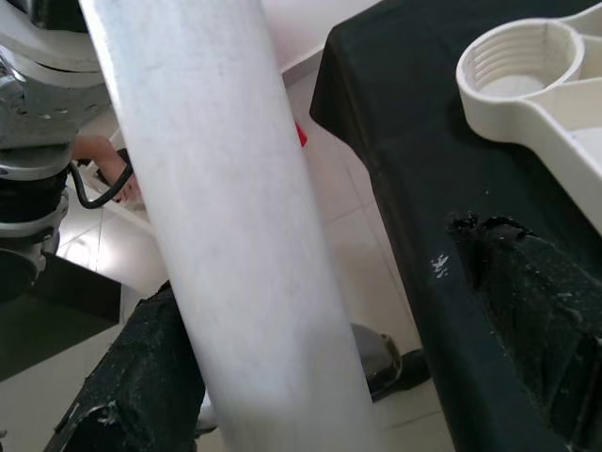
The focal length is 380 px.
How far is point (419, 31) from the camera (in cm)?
34.2
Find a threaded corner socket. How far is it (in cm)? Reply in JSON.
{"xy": [522, 61], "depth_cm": 27.6}
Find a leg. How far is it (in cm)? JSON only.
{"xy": [236, 236], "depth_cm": 6.3}
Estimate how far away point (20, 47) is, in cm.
13.1
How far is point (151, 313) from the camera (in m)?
0.077
